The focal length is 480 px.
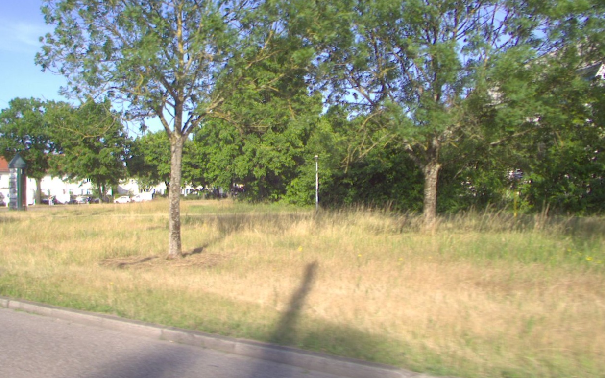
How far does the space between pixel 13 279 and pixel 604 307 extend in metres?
9.23

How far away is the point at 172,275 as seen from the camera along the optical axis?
369 inches

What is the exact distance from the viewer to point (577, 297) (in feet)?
24.9

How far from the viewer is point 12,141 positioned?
56.1 m

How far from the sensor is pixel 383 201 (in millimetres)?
29955

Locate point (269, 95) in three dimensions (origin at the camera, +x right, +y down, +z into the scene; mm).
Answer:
(-887, -2345, 12656)

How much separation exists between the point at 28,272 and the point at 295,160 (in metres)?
32.0

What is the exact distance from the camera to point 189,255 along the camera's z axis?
12.5m

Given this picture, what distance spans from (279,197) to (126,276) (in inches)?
1089

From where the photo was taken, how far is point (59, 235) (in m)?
16.4

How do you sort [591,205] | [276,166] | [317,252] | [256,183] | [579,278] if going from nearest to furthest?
1. [579,278]
2. [317,252]
3. [591,205]
4. [276,166]
5. [256,183]

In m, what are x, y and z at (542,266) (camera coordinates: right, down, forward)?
(4.57, 1.44, 9.97)

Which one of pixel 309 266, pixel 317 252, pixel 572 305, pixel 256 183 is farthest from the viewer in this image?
pixel 256 183

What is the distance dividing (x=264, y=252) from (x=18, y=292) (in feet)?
22.2

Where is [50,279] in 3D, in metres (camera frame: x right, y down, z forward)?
(-4.42, 1.54, 7.93)

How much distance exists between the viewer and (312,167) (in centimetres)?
3431

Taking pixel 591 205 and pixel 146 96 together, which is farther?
pixel 591 205

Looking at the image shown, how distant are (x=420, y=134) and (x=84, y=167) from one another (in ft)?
131

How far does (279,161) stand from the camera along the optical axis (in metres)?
33.0

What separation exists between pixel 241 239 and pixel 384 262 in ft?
18.2

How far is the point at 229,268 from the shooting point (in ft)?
33.5

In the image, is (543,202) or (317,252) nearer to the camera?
(317,252)

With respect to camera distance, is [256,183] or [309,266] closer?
[309,266]
